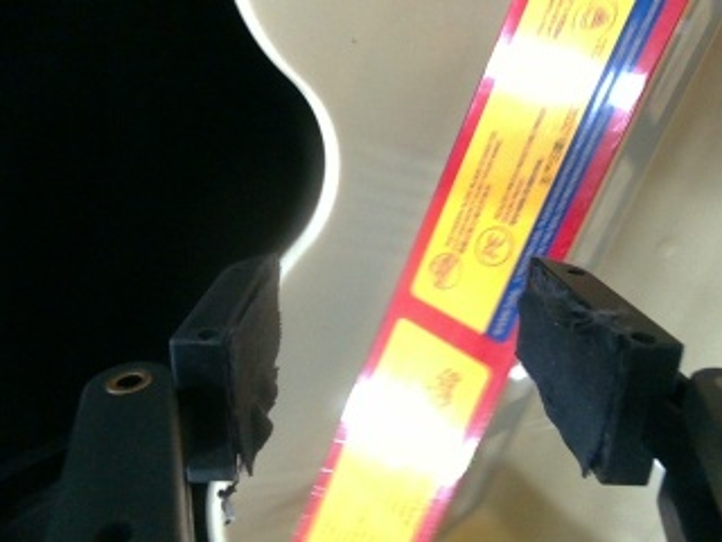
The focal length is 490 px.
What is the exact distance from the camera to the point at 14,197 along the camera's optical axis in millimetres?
683

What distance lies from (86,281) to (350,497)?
0.622 meters

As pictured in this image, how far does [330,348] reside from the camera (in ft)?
0.846

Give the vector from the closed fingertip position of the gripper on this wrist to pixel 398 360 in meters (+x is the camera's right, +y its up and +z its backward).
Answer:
(0.008, -0.028, -0.077)

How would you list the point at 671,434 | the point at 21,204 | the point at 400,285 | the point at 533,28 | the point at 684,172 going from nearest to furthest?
the point at 671,434 → the point at 533,28 → the point at 400,285 → the point at 684,172 → the point at 21,204

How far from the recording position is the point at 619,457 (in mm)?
74

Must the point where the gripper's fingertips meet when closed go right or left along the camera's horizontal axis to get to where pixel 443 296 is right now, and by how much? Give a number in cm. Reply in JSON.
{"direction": "right", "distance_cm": 2.3}

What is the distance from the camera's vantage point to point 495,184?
169 millimetres

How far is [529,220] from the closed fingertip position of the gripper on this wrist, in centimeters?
7.3

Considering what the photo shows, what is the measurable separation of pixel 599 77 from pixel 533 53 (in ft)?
0.077

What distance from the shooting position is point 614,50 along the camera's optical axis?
0.482 feet

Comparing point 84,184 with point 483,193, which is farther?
point 84,184

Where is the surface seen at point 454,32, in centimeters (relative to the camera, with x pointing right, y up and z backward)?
(4.1, 10.6, -21.8)

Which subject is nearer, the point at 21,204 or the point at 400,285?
the point at 400,285

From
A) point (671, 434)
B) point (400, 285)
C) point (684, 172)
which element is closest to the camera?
point (671, 434)

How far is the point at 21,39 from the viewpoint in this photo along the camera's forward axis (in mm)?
627

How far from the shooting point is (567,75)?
15.5 cm

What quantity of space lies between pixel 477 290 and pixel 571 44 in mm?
84

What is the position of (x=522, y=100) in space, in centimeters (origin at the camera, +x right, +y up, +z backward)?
(5.4, 5.7, -16.4)

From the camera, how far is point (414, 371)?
185mm

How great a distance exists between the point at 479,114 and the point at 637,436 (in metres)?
0.128

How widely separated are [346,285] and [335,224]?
0.034 metres

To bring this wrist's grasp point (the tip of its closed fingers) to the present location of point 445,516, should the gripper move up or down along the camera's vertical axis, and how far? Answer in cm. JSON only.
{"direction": "down", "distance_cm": 8.4}

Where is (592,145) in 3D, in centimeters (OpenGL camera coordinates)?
(7.1, 3.8, -15.1)

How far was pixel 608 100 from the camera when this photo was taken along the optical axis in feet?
0.487

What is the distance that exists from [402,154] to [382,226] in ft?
0.118
